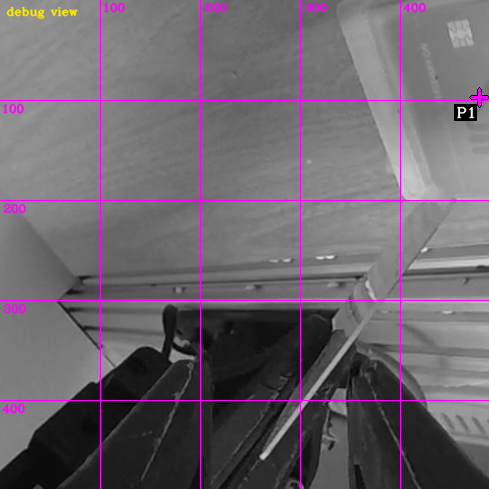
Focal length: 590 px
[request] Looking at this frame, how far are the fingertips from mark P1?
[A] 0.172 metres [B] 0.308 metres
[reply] [A] 0.172 metres
